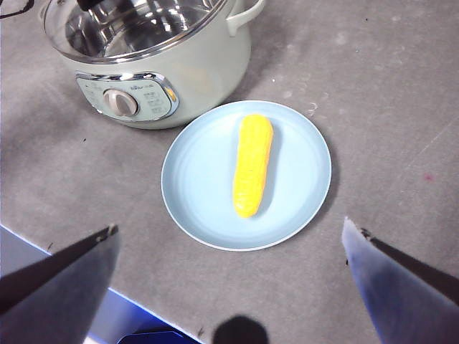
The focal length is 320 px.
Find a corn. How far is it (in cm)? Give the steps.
Location: (252, 165)
Opposite edges: (245, 218), (258, 113)
Size in pixels = √((258 - 245)² + (218 - 113)²) = 106 px
True size ≈ 12.9 cm
Distance = focal length × true size / size in pixels = 320 × 12.9 / 106 = 38.9 cm
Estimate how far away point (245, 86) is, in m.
0.476
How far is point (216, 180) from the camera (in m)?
0.399
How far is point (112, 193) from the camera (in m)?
0.423
